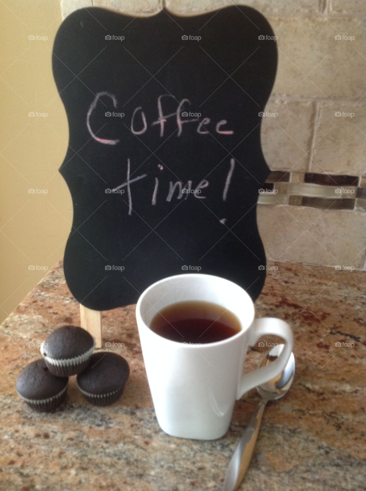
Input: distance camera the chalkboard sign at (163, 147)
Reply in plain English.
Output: Around 58.7 centimeters.
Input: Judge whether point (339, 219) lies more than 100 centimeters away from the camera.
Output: No.
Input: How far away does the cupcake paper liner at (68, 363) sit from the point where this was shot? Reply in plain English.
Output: Approximately 55.6 centimeters.
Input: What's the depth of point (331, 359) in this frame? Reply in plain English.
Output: Maybe 63.1 centimeters.
